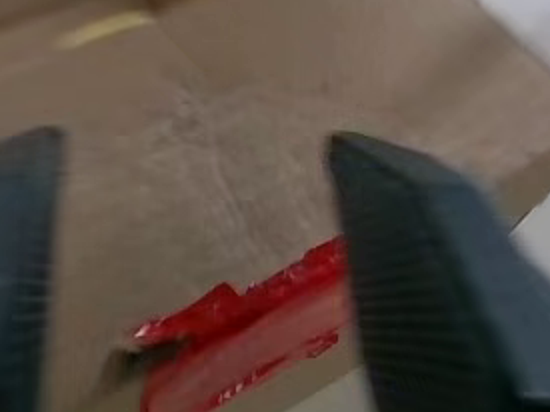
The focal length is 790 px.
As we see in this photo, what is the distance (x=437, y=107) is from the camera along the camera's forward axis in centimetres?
18.3

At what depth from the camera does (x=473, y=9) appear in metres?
0.20

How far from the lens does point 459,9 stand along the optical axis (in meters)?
0.20

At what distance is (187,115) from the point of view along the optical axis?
166 millimetres

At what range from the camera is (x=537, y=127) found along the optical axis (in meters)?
0.18

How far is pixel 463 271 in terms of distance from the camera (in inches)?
2.85

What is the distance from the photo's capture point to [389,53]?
0.19 m
